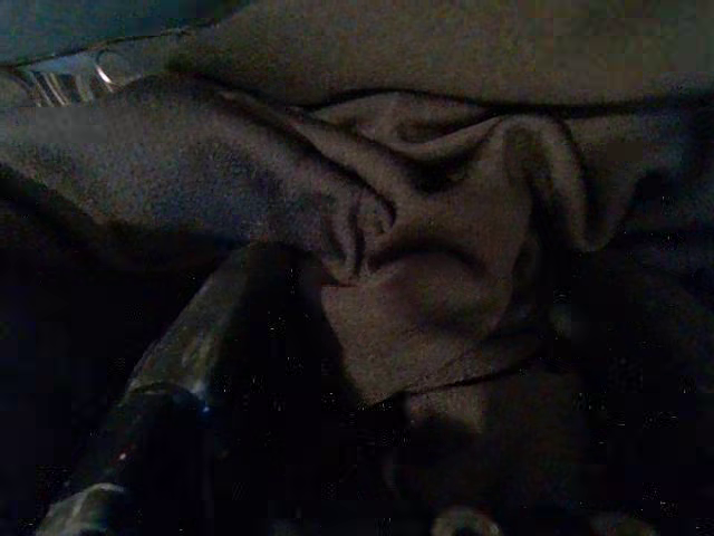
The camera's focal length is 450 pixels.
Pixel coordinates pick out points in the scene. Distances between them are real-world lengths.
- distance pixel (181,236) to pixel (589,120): 0.072 m
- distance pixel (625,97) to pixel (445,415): 0.059 m
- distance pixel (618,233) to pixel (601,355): 0.022 m
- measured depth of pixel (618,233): 0.081 m
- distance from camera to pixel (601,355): 0.076 m
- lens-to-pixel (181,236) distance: 0.083 m
